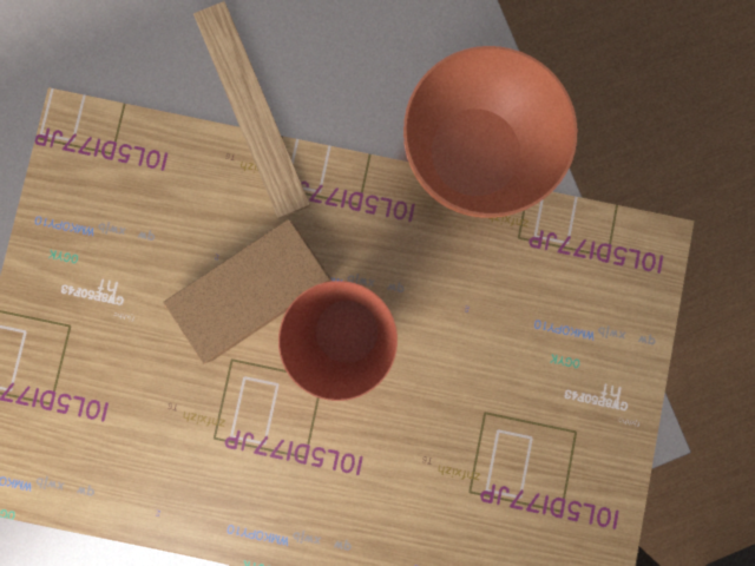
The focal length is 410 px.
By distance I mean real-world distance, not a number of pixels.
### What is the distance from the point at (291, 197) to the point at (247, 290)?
10.5cm

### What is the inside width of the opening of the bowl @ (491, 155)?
15.2cm

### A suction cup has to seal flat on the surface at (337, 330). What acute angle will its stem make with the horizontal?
90°

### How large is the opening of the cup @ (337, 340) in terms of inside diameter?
9.0cm

